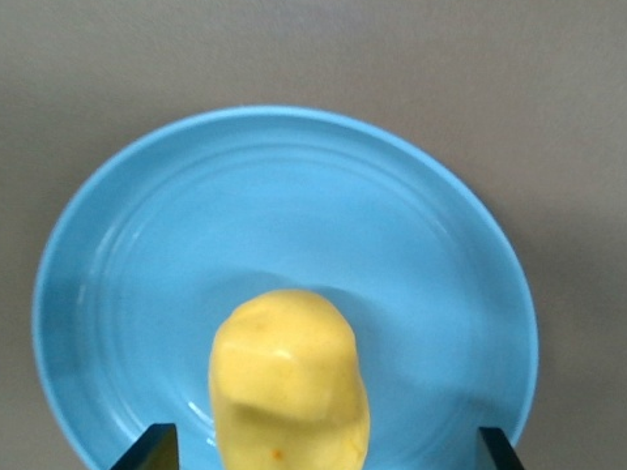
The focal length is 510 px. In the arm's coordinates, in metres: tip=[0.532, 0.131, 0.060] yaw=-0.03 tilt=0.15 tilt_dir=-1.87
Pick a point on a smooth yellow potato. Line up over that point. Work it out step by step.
Smooth yellow potato: pixel (285, 379)
Spot straight below the gripper: (335, 412)
Error right in the image ~ -0.017 m
Error up in the image ~ 0.013 m
Image right, in the arm's axes = (cos(yaw), sin(yaw)) = (cos(-0.03), sin(-0.03)) = (1.000, -0.030)
Image up, in the arm's axes = (-sin(yaw), cos(yaw)) = (0.030, 1.000)
Move = error right * image right + error up * image up = -0.017 * (1.000, -0.030) + 0.013 * (0.030, 1.000) = (-0.017, 0.014) m
Goal = tip + move = (0.532, 0.131) + (-0.017, 0.014) = (0.515, 0.145) m
Length of the move = sqrt((-0.017)**2 + 0.014**2) = 0.022 m
Lined up before the move (within 0.02 m)? 0.022 >= 0.02, so no
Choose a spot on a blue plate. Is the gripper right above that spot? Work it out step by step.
Blue plate: pixel (233, 205)
Spot straight below the gripper: (335, 412)
Error right in the image ~ -0.043 m
Error up in the image ~ 0.067 m
Image right, in the arm's axes = (cos(yaw), sin(yaw)) = (cos(-0.03), sin(-0.03)) = (1.000, -0.030)
Image up, in the arm's axes = (-sin(yaw), cos(yaw)) = (0.030, 1.000)
Move = error right * image right + error up * image up = -0.043 * (1.000, -0.030) + 0.067 * (0.030, 1.000) = (-0.041, 0.068) m
Goal = tip + move = (0.532, 0.131) + (-0.041, 0.068) = (0.491, 0.199) m
Length of the move = sqrt((-0.041)**2 + 0.068**2) = 0.079 m
Lined up (within 0.02 m)? 0.079 >= 0.02, so no
